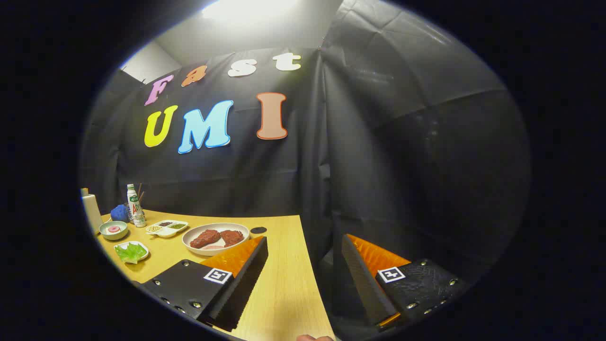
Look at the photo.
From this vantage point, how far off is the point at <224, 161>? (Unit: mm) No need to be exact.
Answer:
635 mm
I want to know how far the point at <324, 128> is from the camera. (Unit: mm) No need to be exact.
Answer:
667 mm
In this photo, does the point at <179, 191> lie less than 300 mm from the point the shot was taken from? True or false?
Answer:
false
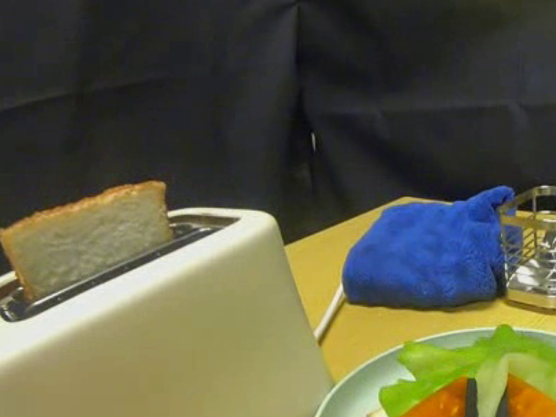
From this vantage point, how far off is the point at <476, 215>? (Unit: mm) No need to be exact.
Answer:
447 mm
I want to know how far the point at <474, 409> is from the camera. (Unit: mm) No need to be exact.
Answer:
108 mm
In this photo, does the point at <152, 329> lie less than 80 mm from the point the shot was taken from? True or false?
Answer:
false
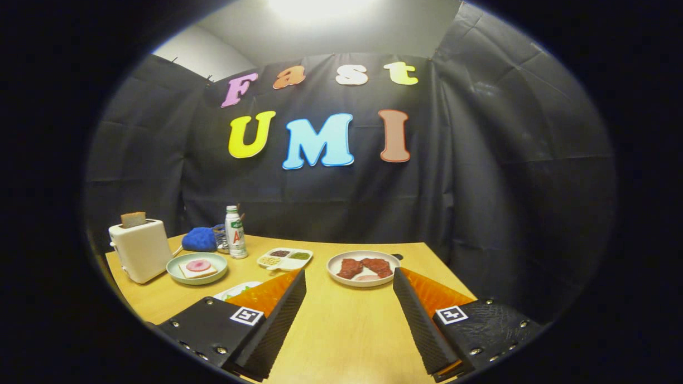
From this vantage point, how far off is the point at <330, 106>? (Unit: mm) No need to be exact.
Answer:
704 mm
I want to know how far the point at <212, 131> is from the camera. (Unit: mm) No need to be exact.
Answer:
764 mm
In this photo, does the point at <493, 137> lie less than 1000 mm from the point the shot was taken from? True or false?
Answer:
true
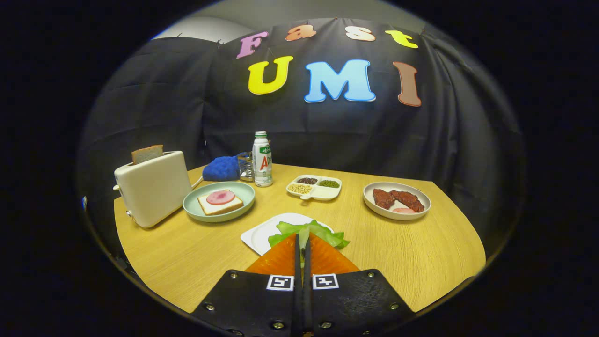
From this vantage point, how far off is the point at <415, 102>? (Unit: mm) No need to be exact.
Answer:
479 mm
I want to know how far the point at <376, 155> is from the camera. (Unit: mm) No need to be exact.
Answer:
640 mm
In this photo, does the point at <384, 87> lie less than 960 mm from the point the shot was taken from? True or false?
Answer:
true
